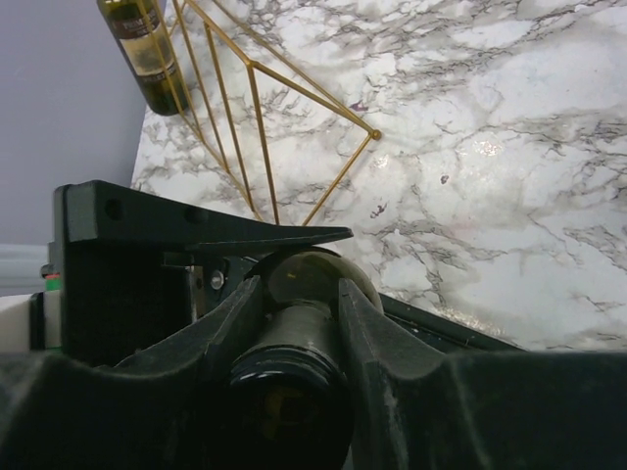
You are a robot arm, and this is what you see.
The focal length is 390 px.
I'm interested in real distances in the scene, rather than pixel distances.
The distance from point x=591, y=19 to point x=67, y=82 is 79cm.
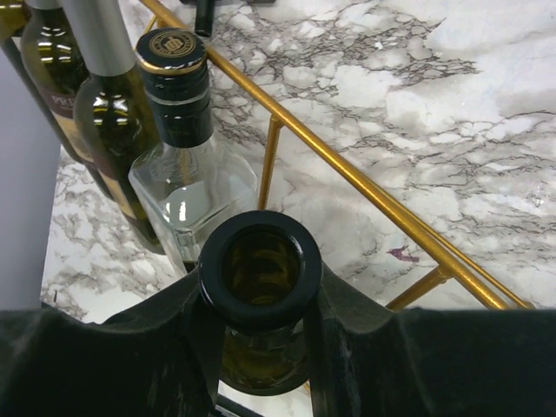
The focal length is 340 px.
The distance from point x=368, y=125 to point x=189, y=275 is 26cm.
